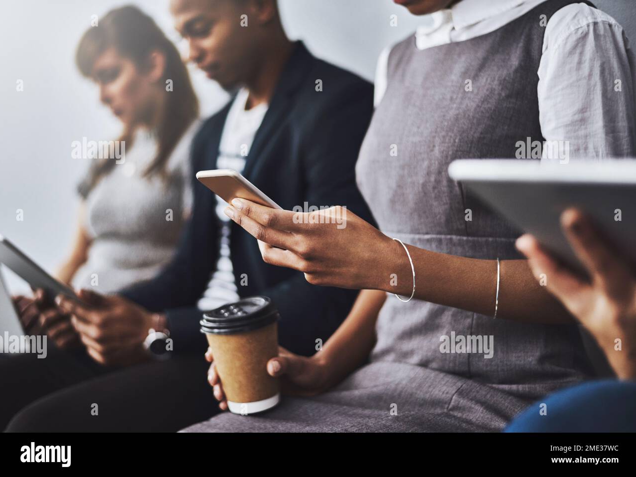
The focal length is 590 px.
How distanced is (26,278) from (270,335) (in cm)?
64

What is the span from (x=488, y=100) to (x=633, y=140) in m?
0.21

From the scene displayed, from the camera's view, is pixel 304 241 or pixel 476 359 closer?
pixel 304 241

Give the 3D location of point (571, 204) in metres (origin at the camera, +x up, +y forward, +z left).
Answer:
(0.03, 0.44, -0.19)

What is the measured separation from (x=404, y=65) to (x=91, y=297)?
2.62ft

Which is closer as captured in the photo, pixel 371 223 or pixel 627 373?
pixel 627 373

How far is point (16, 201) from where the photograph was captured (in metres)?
1.94

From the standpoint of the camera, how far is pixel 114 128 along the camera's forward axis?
6.02 ft

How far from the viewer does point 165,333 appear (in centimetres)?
128

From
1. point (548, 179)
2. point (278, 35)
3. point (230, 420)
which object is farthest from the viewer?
point (278, 35)

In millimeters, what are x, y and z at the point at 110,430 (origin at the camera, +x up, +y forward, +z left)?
(-351, 1081, 378)

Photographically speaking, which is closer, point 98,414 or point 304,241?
point 304,241

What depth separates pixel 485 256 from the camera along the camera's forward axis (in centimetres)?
89

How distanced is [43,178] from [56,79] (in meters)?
0.32

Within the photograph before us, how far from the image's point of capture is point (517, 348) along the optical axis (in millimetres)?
885

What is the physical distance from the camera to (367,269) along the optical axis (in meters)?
0.75

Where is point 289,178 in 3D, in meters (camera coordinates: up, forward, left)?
(0.13, 1.29, 0.06)

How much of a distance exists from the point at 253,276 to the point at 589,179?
1012 mm

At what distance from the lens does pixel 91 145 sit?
6.15 ft

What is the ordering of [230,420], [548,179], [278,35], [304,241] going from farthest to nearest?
[278,35] > [230,420] > [304,241] > [548,179]

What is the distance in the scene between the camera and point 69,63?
6.20 feet

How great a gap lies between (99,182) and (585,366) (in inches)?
57.5

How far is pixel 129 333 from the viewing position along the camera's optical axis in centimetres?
129
